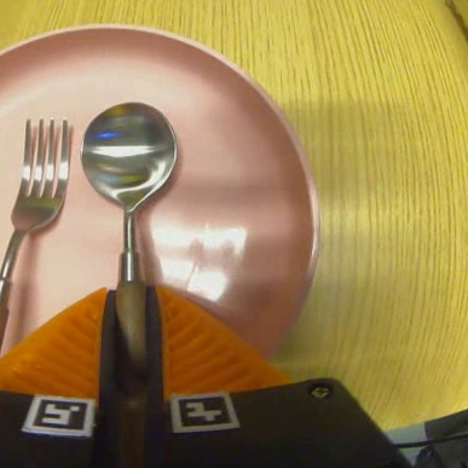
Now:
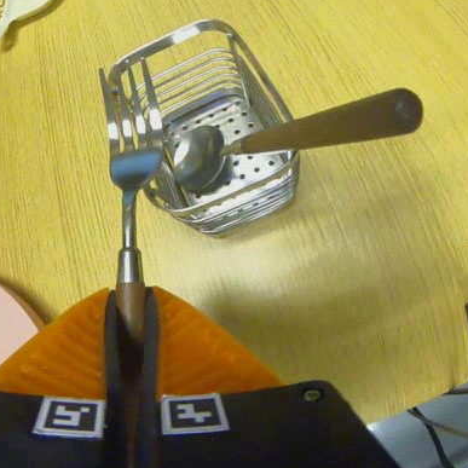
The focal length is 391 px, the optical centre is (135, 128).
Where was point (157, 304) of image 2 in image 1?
on the gripper
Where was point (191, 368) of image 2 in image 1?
on the gripper
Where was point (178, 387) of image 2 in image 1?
on the gripper
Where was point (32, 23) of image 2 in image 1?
out of view
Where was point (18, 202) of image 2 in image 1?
out of view
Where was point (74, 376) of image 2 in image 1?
on the gripper
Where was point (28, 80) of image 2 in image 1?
out of view
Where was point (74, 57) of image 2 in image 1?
out of view
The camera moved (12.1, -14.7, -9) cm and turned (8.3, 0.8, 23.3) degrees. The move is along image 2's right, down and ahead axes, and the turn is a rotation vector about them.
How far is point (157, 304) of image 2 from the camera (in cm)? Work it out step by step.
In image 1: it moves with the camera, so can't triangulate
Estimated depth ≈ 12.4 cm
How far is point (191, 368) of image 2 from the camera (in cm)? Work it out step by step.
In image 1: it moves with the camera, so can't triangulate
Estimated depth ≈ 8.6 cm
